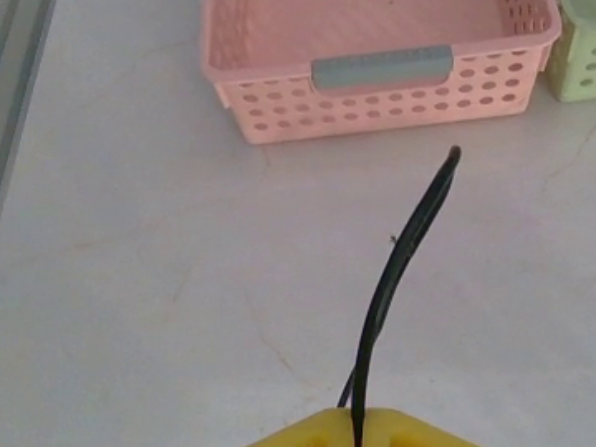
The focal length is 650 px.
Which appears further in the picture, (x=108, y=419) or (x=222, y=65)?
(x=222, y=65)

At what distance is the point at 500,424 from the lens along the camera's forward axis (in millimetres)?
337

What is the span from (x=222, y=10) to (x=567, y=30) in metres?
0.22

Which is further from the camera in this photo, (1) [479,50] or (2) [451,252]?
(2) [451,252]

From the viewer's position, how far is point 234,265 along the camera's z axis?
0.41 metres

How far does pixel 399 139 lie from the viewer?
0.43 m

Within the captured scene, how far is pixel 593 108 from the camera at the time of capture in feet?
1.38

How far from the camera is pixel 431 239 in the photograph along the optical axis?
395 mm

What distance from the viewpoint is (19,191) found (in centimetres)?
46.2

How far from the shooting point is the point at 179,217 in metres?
0.43

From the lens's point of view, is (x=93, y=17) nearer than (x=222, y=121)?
No

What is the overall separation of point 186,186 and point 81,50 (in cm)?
16.5

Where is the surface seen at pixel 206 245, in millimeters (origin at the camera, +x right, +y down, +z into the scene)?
(-57, 14, 418)

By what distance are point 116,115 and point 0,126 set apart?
9.9cm

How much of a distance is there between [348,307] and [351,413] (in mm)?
295

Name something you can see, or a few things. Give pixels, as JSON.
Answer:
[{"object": "black wire", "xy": [399, 255]}]

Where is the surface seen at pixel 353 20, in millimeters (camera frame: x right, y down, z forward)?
(42, -154, 487)

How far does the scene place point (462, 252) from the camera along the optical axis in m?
0.39
